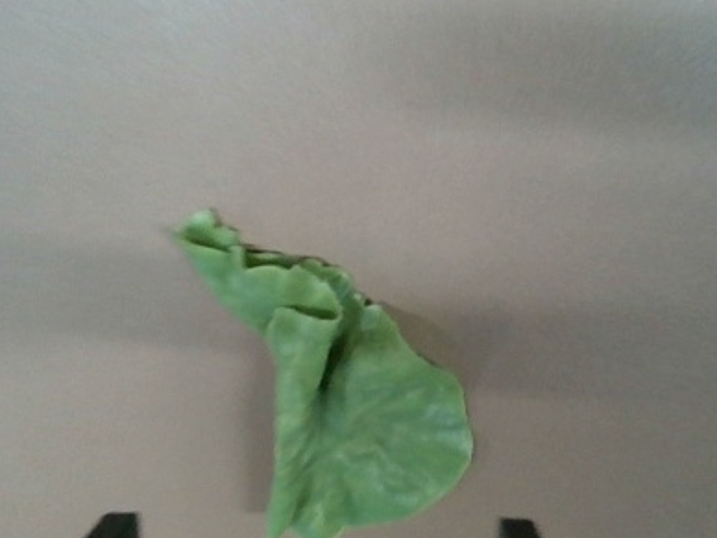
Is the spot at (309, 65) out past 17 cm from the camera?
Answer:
yes
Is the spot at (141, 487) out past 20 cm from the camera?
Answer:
yes
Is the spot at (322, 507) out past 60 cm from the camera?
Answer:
no
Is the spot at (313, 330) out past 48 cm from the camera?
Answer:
no
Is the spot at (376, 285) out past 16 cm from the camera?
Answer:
yes
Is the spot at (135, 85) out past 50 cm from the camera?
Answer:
no
